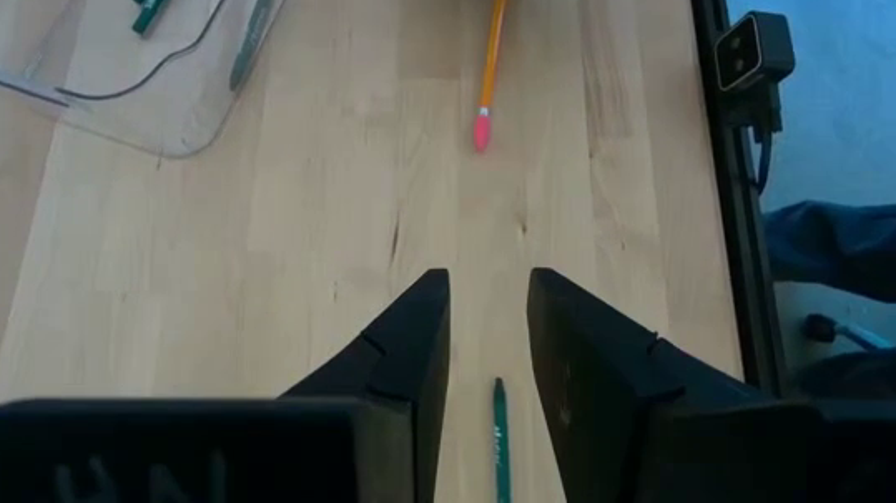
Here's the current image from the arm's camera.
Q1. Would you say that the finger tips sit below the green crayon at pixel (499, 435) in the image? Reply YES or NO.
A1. NO.

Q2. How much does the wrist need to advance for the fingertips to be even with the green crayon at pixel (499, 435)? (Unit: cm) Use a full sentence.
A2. The remaining forward travel before the fingers are even with the green crayon at pixel (499, 435) is 16.7 cm.

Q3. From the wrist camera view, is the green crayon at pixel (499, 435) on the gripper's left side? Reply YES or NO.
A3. NO

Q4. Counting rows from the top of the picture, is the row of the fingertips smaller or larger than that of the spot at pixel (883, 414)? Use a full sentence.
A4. The row number is smaller for the fingertips.

